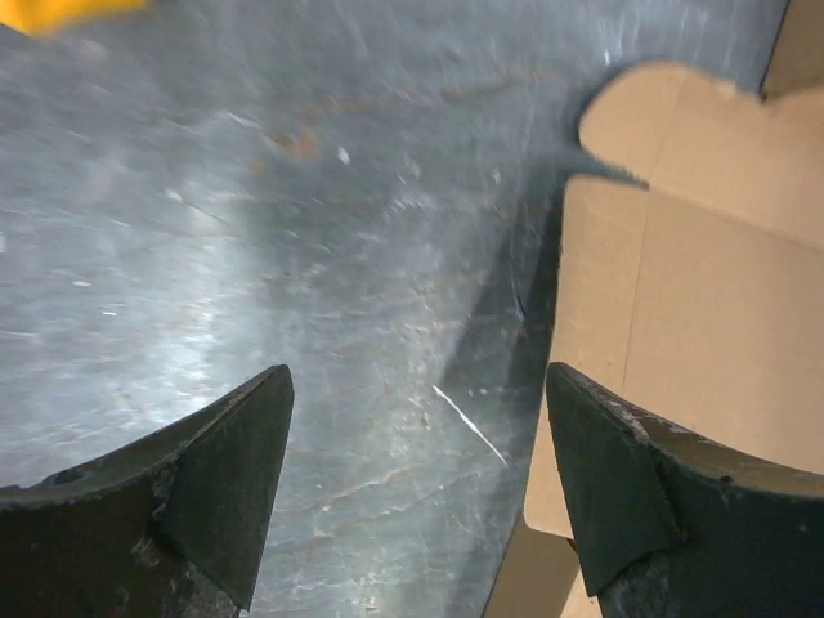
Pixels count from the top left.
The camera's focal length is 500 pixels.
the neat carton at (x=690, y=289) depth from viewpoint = 282 mm
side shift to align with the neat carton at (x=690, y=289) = right by 156 mm
